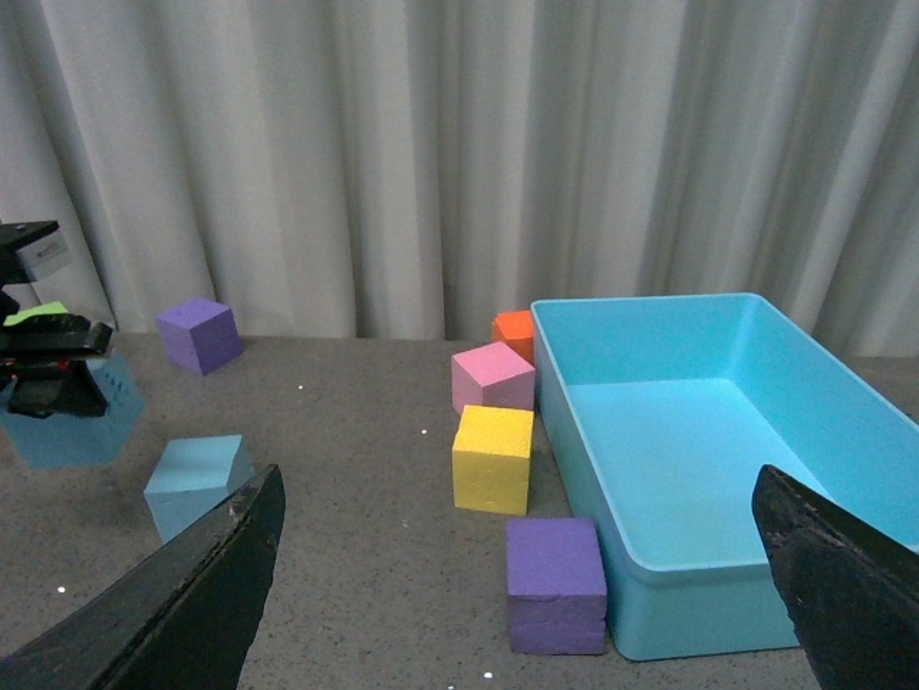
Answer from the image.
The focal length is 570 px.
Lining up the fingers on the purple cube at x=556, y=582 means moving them 4.8 centimetres to the right and 21.5 centimetres down.
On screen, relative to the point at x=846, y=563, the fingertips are higher.
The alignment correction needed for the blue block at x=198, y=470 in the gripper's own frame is 19.9 centimetres to the left and 21.2 centimetres down.
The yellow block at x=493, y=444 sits 34.0 centimetres from the gripper's fingertips.
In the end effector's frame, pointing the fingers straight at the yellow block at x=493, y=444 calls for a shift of 1.6 centimetres to the right and 21.0 centimetres down.
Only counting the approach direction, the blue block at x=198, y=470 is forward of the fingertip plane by 23.9 centimetres.
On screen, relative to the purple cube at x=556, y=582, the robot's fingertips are higher.
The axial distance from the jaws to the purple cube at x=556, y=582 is 14.7 centimetres.
